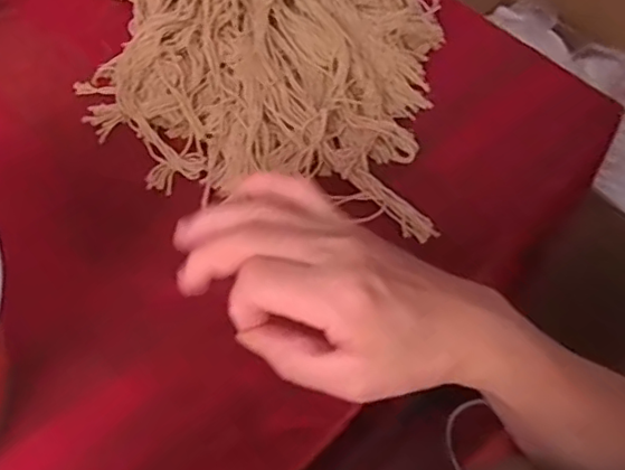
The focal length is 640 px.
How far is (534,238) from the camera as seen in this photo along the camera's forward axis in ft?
2.286

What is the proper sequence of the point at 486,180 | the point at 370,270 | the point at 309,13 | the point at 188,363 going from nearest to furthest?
the point at 370,270, the point at 188,363, the point at 309,13, the point at 486,180

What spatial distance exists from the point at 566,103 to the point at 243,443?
1.291ft

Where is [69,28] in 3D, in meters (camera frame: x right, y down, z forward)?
(-0.199, -0.170, 0.484)

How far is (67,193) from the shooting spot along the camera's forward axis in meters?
0.408

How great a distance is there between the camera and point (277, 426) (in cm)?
37.4

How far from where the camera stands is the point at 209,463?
36.4 centimetres

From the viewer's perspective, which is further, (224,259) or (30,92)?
(30,92)

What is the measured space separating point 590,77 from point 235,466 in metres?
0.955

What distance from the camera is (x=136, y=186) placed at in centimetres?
43.2

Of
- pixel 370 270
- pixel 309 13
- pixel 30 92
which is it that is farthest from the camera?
pixel 309 13

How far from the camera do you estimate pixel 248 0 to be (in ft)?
1.570

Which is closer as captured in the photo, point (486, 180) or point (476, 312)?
point (476, 312)

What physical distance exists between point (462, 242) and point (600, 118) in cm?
18.6

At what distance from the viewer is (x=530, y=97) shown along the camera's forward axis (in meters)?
0.577

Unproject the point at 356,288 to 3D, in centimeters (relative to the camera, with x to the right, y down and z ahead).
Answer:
(1.7, 2.1, 29.1)

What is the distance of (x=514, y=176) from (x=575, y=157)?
0.052 meters

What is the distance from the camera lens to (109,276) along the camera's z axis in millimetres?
391

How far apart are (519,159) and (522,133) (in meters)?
0.030

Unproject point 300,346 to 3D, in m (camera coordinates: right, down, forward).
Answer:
(-0.008, 0.050, 0.313)

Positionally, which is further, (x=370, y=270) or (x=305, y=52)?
(x=305, y=52)

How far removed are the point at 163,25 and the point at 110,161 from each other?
0.120m

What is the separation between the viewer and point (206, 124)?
461 mm
